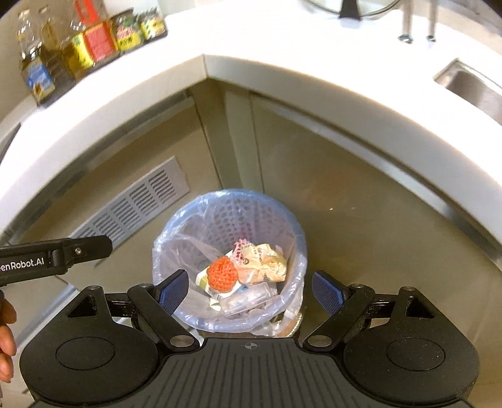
Does the orange knobbly ball have a width above 30 mm? (yes/no)
=> Yes
Camera directions only: what left/right, up/down and forward/back move takes the lined bin at (291, 226) to the orange knobbly ball at (222, 273)? Use millimeters. Positive means left and down and forward.
=> 114, 85, 39
